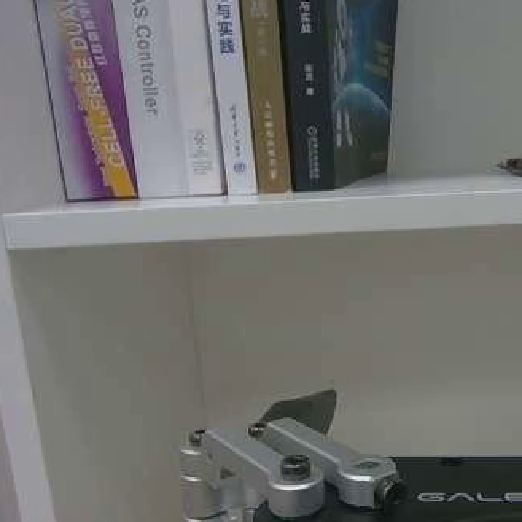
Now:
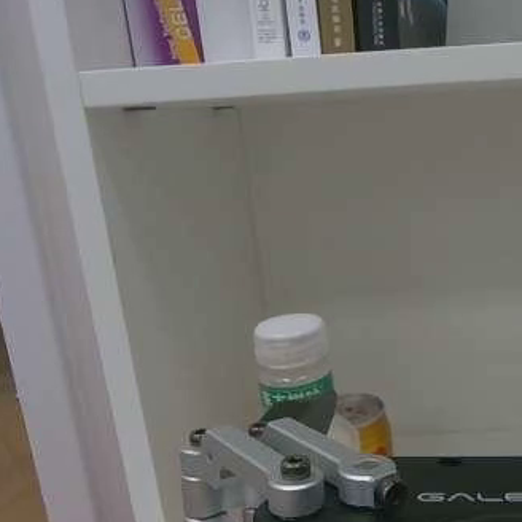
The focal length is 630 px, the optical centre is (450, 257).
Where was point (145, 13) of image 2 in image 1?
[78, 141]
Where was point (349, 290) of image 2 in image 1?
[290, 385]
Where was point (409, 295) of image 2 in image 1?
[352, 389]
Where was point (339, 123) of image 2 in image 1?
hidden
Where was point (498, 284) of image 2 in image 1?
[441, 378]
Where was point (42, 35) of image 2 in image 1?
out of view
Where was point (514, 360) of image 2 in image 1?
[457, 453]
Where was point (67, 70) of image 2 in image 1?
out of view
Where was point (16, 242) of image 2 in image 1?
out of view
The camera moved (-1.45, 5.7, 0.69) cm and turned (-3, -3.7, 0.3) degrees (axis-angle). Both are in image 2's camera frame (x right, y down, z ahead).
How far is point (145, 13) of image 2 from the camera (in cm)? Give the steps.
Match in image 1: (78, 141)
Lens distortion: small
Without the rotation = (78, 141) rotated by (3, 3.7, -0.3) degrees = (127, 113)
Parallax in y = 113 - 13 = 100 px
Pixels from centre = 113 - 257 = -144 px
Depth = (focal length × move down - pixels from centre × move ahead) / parallax = (630 × 5.7 - (-144) × 0.69) / 100 = (3591 - (-99.36)) / 100 = 3690.36 / 100 = 36.9 cm
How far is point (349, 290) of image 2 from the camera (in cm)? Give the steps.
Match in image 1: (290, 385)
Lens distortion: small
Without the rotation = (290, 385) rotated by (3, 3.7, -0.3) degrees = (334, 350)
Parallax in y = 350 - 290 = 60 px
Pixels from centre = 350 - 257 = 93 px
Depth = (focal length × move down - pixels from centre × move ahead) / parallax = (630 × 5.7 - 93 × 0.69) / 60 = (3591 - 64.17) / 60 = 3526.83 / 60 = 58.8 cm
